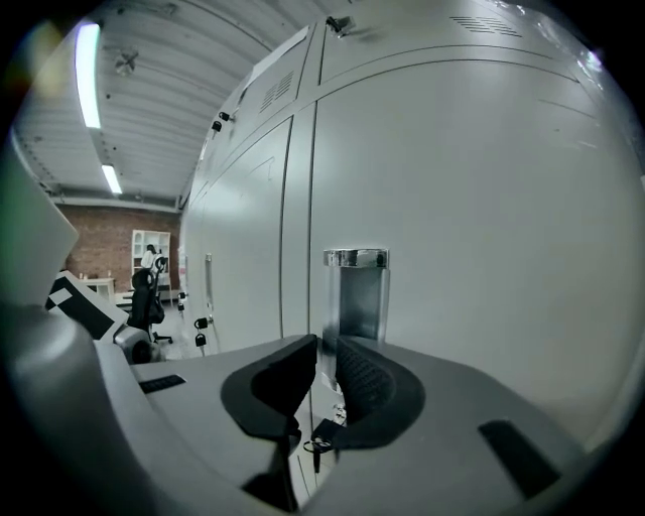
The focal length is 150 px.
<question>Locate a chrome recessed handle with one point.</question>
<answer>(x=355, y=287)</answer>
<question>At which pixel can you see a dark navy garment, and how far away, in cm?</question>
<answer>This photo doesn't show any dark navy garment.</answer>
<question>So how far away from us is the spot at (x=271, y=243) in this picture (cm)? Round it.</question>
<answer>It's roughly 14 centimeters from the lens.</answer>
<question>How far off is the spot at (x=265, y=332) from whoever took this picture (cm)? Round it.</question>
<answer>Its depth is about 15 centimeters.</answer>
